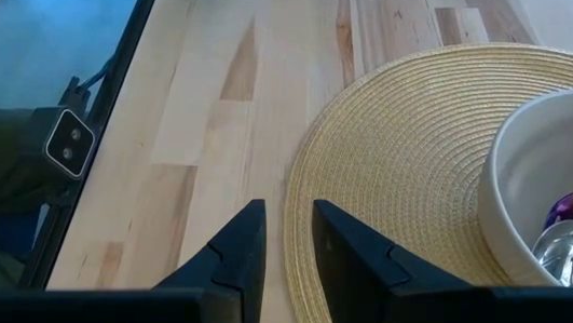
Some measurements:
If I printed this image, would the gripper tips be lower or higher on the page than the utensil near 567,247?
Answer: higher
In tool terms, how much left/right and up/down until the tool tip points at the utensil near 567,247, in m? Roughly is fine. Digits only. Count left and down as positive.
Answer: [-0.18, 0.08]
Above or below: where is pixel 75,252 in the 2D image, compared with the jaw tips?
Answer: below
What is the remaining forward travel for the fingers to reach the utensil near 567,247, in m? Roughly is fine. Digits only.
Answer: 0.09
